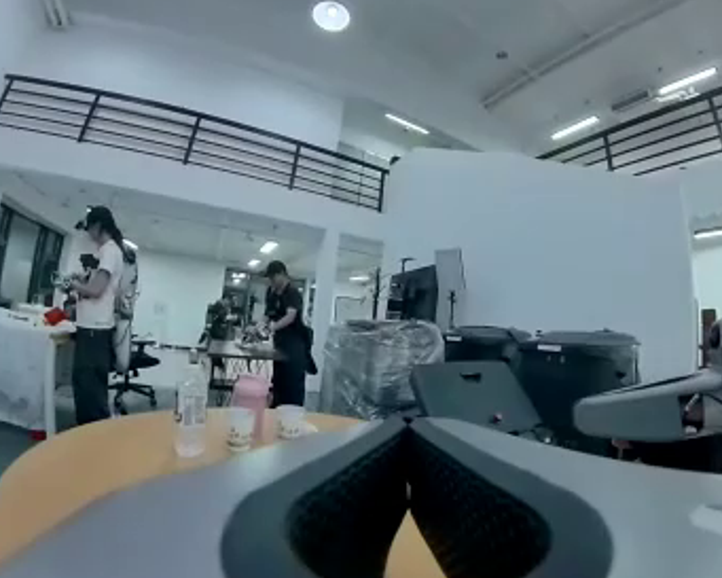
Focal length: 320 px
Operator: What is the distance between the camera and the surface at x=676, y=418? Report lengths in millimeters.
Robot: Roughly 117 millimeters from the viewpoint.
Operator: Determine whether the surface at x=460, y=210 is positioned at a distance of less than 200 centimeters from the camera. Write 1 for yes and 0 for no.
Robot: 0
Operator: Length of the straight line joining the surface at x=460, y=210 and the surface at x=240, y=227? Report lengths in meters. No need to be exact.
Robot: The distance is about 3.44 meters.
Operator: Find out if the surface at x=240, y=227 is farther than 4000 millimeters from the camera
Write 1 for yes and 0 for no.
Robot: 1
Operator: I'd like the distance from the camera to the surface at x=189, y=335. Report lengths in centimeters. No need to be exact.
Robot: Looks like 679 centimeters.
